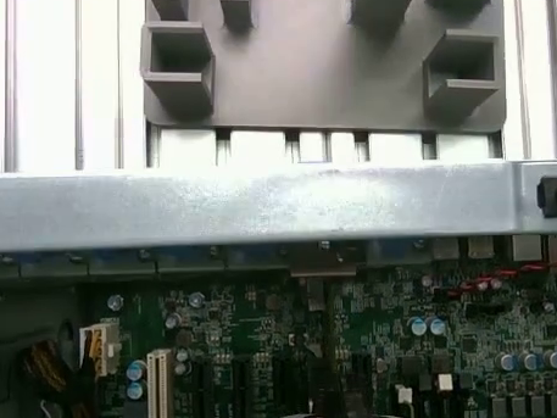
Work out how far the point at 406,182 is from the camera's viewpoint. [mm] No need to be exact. ~104 mm
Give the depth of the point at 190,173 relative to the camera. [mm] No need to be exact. ~105 mm
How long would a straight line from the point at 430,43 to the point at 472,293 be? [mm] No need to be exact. ~148 mm
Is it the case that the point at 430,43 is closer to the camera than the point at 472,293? no
